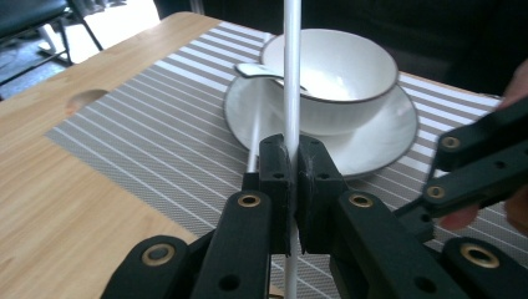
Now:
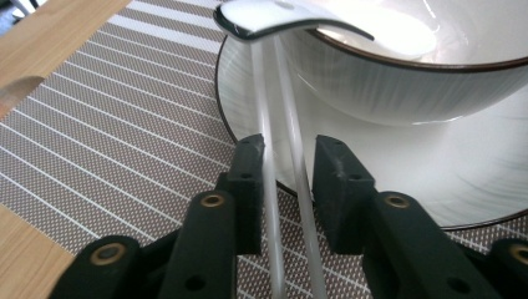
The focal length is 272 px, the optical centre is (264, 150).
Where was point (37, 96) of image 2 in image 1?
[104, 101]
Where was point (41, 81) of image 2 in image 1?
[106, 93]
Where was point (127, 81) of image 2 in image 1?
[166, 100]
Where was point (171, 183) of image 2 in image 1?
[189, 158]
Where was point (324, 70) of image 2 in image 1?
[281, 100]
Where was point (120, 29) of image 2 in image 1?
[162, 69]
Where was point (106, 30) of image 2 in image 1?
[153, 68]
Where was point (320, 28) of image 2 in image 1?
[280, 81]
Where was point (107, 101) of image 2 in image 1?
[152, 110]
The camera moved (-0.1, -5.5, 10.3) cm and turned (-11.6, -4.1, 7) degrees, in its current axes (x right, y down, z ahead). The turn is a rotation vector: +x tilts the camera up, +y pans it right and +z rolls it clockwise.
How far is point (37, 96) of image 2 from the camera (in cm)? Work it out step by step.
Match in image 1: (104, 101)
Lens distortion: small
With the camera's turn undone = (104, 101) rotated by (11.6, 4.1, -7) degrees = (114, 64)
Shift in x = 114 - 37 = 77 px
Pixels from centre = 114 - 264 = -150 px
Depth = (focal length · move right - pixels from centre · move ahead) / shift = (272 · (-0.1) - (-150) · 10.3) / 77 = (-27.2 - (-1545)) / 77 = 1517.8 / 77 = 19.7 cm
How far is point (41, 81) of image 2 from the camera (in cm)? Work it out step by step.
Match in image 1: (106, 93)
Lens distortion: small
With the camera's turn undone = (106, 93) rotated by (11.6, 4.1, -7) degrees = (114, 55)
Shift in x = 114 - 41 = 73 px
Pixels from centre = 114 - 264 = -150 px
Depth = (focal length · move right - pixels from centre · move ahead) / shift = (272 · (-0.1) - (-150) · 10.3) / 73 = (-27.2 - (-1545)) / 73 = 1517.8 / 73 = 20.8 cm
